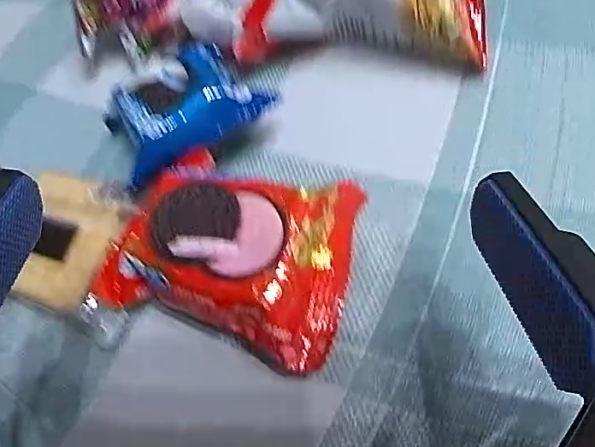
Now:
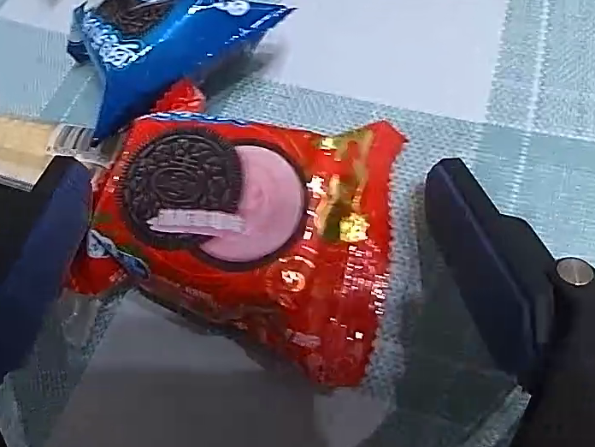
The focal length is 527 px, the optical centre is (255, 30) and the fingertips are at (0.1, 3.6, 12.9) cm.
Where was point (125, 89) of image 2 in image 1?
[155, 152]
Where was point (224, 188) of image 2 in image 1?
[226, 223]
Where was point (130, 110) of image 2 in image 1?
[158, 168]
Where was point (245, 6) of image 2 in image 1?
[249, 95]
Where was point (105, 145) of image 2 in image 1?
[137, 194]
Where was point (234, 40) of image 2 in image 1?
[240, 121]
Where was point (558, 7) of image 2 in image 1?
[500, 93]
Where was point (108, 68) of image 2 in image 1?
[141, 137]
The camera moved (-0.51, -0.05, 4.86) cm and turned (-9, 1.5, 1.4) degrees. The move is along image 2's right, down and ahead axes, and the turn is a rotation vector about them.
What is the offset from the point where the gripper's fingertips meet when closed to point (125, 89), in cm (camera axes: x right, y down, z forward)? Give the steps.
Same point in image 1: (155, 152)
Lens distortion: too large to triangulate
Estimated depth ≈ 14.7 cm
Right of the camera = (x − centre x) × depth ÷ focal length = (125 − 255) × 14.7 ÷ 527 = -3.6 cm
Down from the camera = (y − centre y) × depth ÷ focal length = (89 − 30) × 14.7 ÷ 527 = 1.6 cm
From the fingertips = (right, down, depth) − fingertips = (-3.6, 1.6, 14.7) − (0.1, 3.6, 12.9) = (-3.7, -2.0, 1.8) cm
Between the fingers? no
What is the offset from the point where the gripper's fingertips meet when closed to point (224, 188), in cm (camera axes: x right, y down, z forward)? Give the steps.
Same point in image 1: (226, 223)
Lens distortion: too large to triangulate
Estimated depth ≈ 11.3 cm
Right of the camera = (x − centre x) × depth ÷ focal length = (224 − 255) × 11.3 ÷ 527 = -0.7 cm
Down from the camera = (y − centre y) × depth ÷ focal length = (188 − 30) × 11.3 ÷ 527 = 3.4 cm
From the fingertips = (right, down, depth) − fingertips = (-0.7, 3.4, 11.3) − (0.1, 3.6, 12.9) = (-0.8, -0.2, -1.6) cm
Between the fingers? yes
